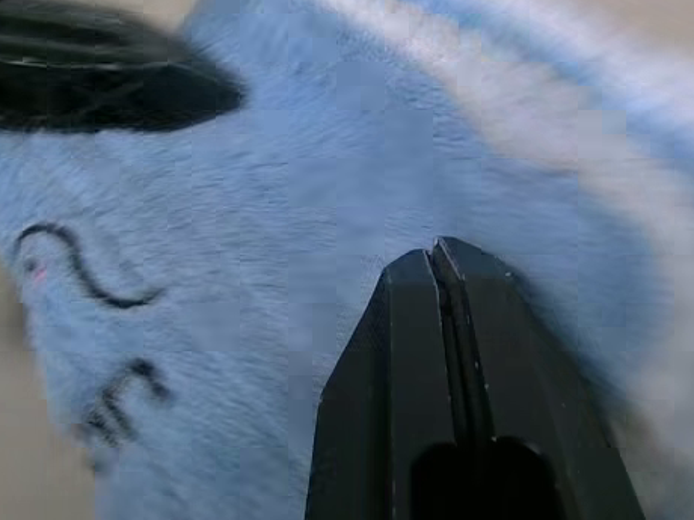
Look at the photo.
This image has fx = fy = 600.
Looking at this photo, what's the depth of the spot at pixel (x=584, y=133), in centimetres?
I'd estimate 9.3 centimetres.
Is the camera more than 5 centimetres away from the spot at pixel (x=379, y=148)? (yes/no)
Yes
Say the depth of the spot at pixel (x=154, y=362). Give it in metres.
It's roughly 0.108 metres from the lens.
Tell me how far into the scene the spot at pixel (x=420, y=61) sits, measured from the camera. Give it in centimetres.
Maybe 11.2 centimetres.
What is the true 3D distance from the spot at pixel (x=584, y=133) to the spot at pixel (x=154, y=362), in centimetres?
approx 8.3 centimetres
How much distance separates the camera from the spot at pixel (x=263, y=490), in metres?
The spot at pixel (x=263, y=490) sits about 0.091 metres away.
